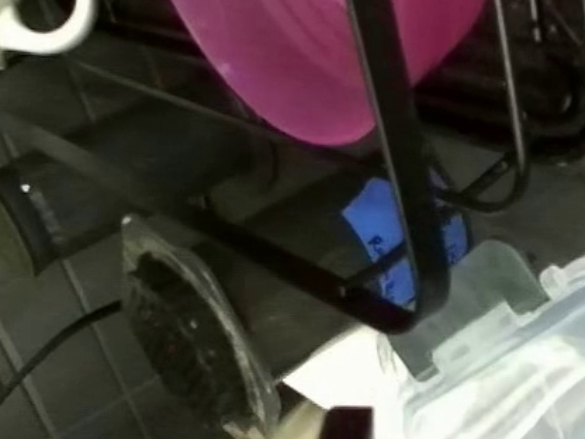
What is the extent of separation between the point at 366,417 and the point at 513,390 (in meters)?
0.200

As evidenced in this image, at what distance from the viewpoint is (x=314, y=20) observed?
0.333 metres

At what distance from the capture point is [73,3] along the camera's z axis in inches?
20.21

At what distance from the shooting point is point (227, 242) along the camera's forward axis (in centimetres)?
32.6

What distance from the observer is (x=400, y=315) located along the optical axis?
0.852 feet

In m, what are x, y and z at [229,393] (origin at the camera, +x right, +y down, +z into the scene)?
(-0.023, 0.065, 0.389)

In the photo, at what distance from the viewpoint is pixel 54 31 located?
1.698 ft

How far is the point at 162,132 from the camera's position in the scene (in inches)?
21.54

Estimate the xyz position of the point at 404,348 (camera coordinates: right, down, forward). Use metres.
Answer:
(0.041, 0.047, 0.377)

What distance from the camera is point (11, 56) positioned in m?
0.518

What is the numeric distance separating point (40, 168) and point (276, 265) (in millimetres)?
250

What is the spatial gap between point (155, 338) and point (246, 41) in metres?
0.137

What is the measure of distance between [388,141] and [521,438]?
168mm

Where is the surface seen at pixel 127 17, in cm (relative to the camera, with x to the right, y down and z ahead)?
(-7.3, -9.1, 50.8)

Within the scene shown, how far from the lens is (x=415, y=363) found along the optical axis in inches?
14.79

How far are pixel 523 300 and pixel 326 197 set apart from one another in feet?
0.441

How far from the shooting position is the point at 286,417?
532 mm
